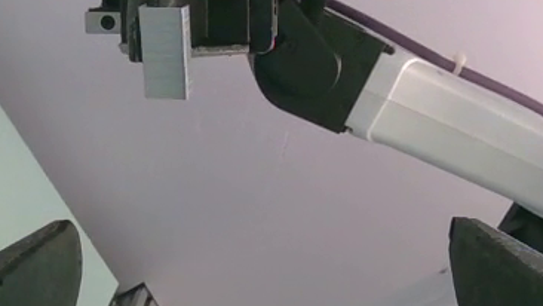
camera depth of the small grey strip at (x=165, y=54)	18 cm
